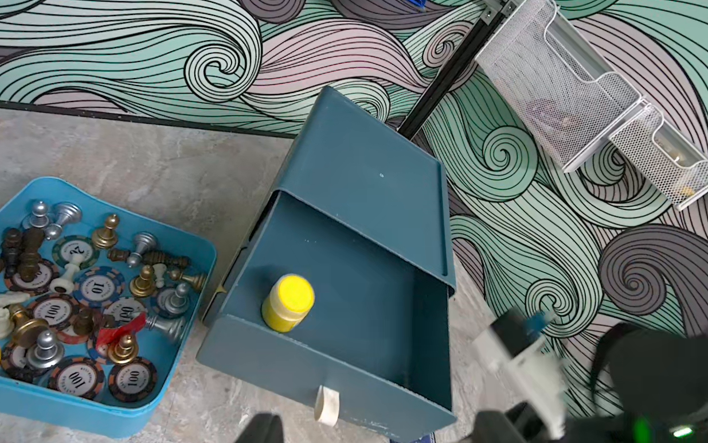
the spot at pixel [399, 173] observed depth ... 43.4 centimetres
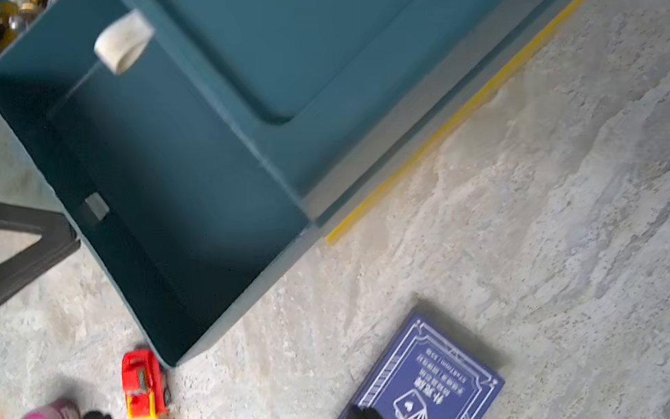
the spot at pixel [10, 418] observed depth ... 32.2 centimetres
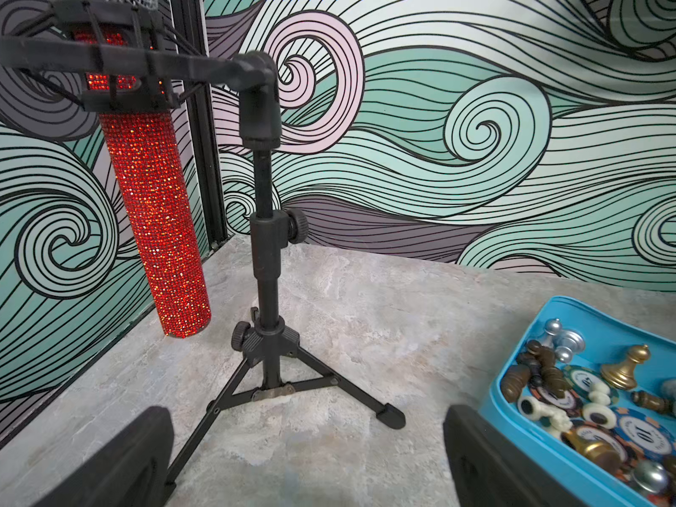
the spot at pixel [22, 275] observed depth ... 23.6 centimetres
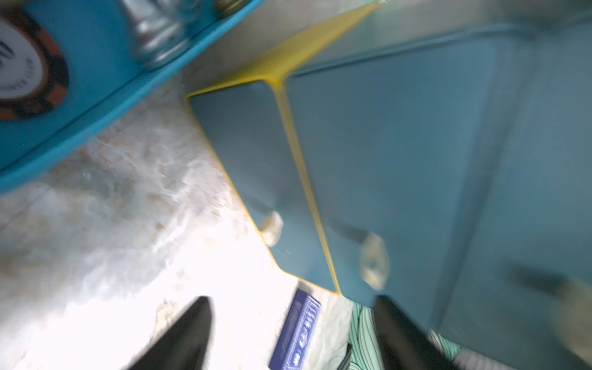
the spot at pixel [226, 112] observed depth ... 11.3 centimetres
